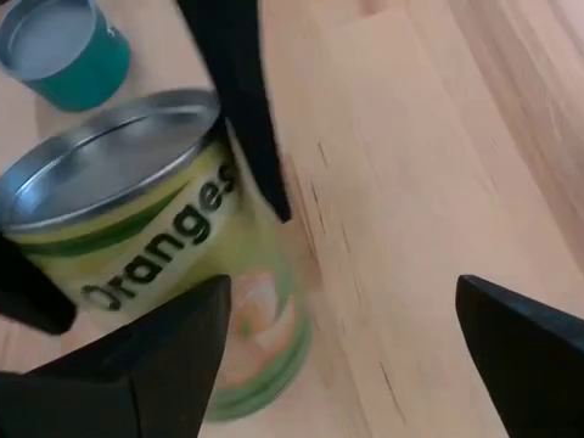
Q1. Camera-to-leaning can at (156, 256) range? (Unit: cm)
A1. 9.8 centimeters

Q2. So how far away from us is pixel (220, 168) in this picture? (Unit: cm)
A2. 10.1 centimeters

Q3. In terms of distance from the camera, does pixel (214, 226) exceed pixel (529, 183)? Reply YES or NO.
A3. NO

Q4. Determine whether pixel (439, 318) is positioned at a distance of less than 9 centimeters from the camera. Reply YES or NO.
A4. NO

Q5. Measure how far pixel (214, 226) and pixel (514, 119) are from each other. (Unit: cm)
A5. 16.9 centimeters

Q6. Who's closer to the camera, pixel (234, 93) or pixel (514, 119)?
A6. pixel (234, 93)

Q7. how far pixel (529, 183) from the leaning can at (156, 256)
(Unit: cm)
A7. 17.3 centimeters

Q8. Depth of pixel (178, 56) from the viewer? (Unit: cm)
A8. 24.7 centimeters

